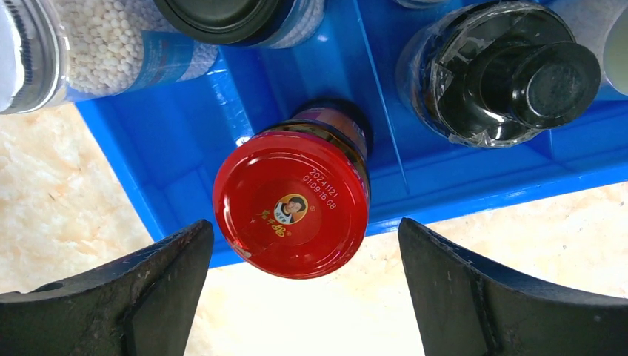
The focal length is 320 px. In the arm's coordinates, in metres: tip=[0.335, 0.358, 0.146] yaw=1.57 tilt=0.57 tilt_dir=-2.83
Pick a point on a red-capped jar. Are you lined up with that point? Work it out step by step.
Red-capped jar: at (293, 188)
Where the gripper would land: (305, 224)
Error right in the image ≈ -0.001 m
Error up in the image ≈ 0.024 m
Image right, in the arm's axes = (cos(yaw), sin(yaw)) = (cos(1.57), sin(1.57)) = (0.001, 1.000)
Image up, in the arm's axes = (-sin(yaw), cos(yaw)) = (-1.000, 0.001)
Move = error right × image right + error up × image up = -0.001 × (0.001, 1.000) + 0.024 × (-1.000, 0.001) = (-0.024, -0.001) m
Target = tip + move = (0.335, 0.358) + (-0.024, -0.001) = (0.311, 0.357) m
Distance to move = √((-0.024)² + (-0.001)²) = 0.024 m
Lined up (within 0.02 m)? 0.024 ≥ 0.02, so no
